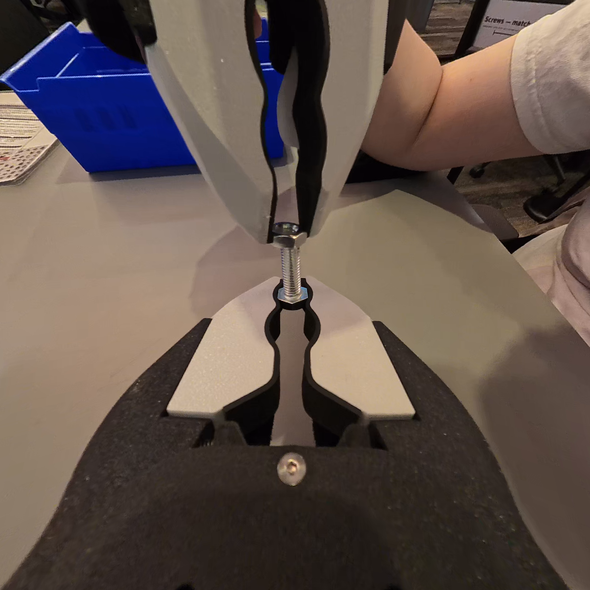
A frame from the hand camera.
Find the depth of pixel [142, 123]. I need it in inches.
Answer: approximately 11.3 inches
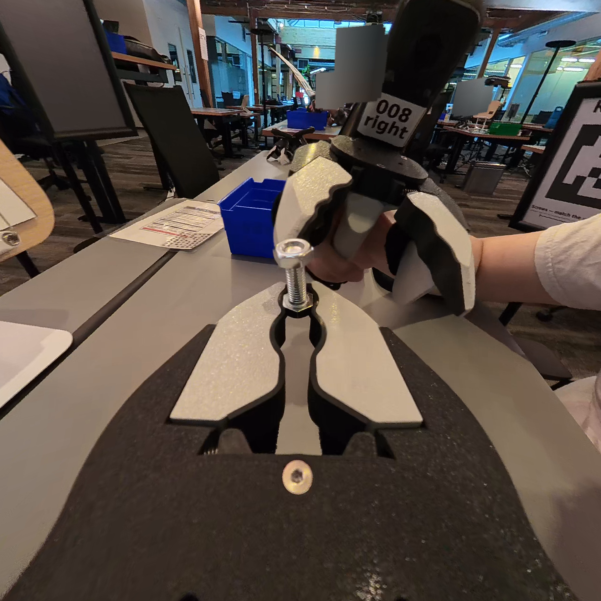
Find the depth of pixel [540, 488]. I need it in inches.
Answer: approximately 8.7 inches
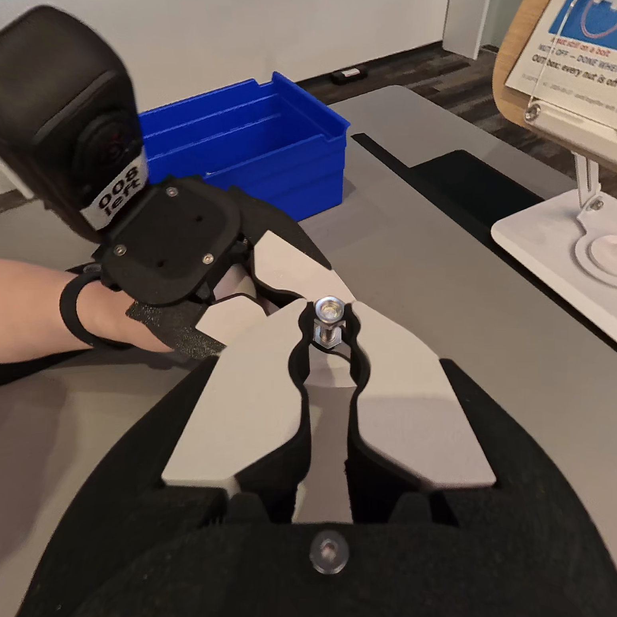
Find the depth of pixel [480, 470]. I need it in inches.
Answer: approximately 2.4 inches
